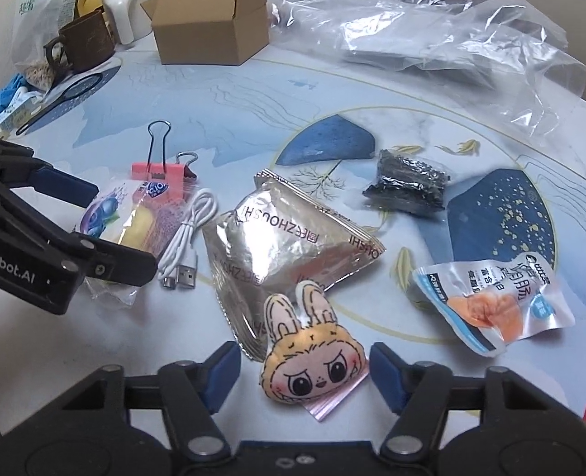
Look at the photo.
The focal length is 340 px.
[request] Less than 1.3 inches from the camera: is that where the spot at pixel (547, 407) is? Reply YES or NO.
[reply] NO
[request] Judging from the image, how far is the spot at pixel (51, 107) from the spot at pixel (314, 415)? Answer in a sentence.
[reply] It comes to 22.6 inches.
[request] Nearer to camera: the spot at pixel (391, 212), or the spot at pixel (253, 40)? Answer in a sentence.
[reply] The spot at pixel (391, 212) is the nearer one.
[request] Okay, the spot at pixel (51, 107) versus the spot at pixel (401, 126): which one's closer to the camera? Answer in a sentence.
[reply] The spot at pixel (401, 126) is nearer.
[request] Given the spot at pixel (314, 415) and the spot at pixel (442, 156), return the one closer to the camera. Tell me briefly.
[reply] Should be the spot at pixel (314, 415).
[request] I want to know how far the spot at pixel (401, 126) is from the spot at pixel (547, 407). Tell me briefly.
[reply] Best guess: 11.7 inches.
